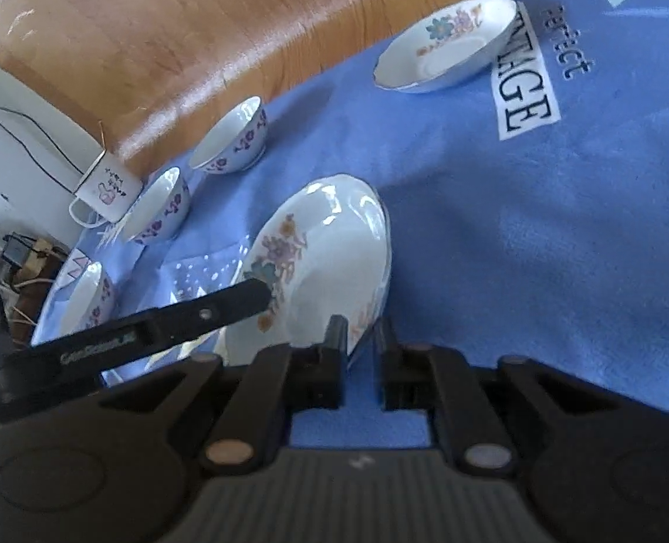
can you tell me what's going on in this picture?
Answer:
a black gripper is at a shiny white floral dish on a blue cloth, with some patterned bowls, another dish and a mug around it.
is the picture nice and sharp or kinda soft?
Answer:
it's a bit soft and grainy, but the main things are still easy to make out.
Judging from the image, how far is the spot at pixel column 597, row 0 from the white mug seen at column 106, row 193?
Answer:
Roughly 64.7 centimetres
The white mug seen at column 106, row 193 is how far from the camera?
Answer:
Roughly 58.8 centimetres
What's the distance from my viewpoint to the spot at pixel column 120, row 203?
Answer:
Roughly 60.3 centimetres
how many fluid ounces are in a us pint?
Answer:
16 fluid ounces
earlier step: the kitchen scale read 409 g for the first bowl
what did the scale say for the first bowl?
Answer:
409 g
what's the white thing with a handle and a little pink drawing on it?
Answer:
that's a mug.
